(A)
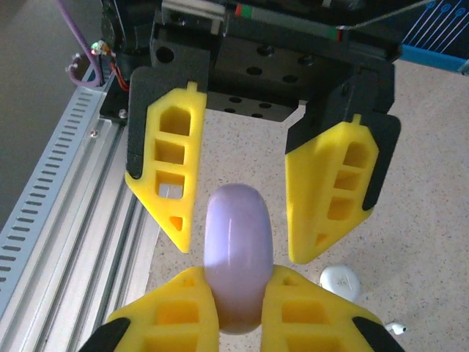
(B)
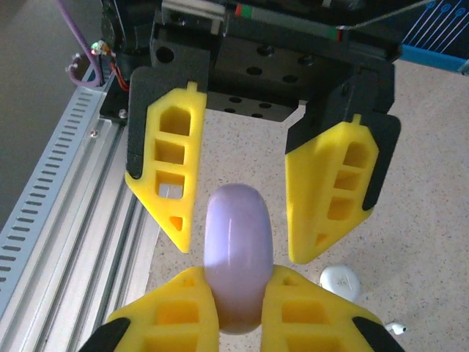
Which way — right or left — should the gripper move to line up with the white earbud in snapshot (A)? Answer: Right
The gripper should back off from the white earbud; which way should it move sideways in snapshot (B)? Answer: Left
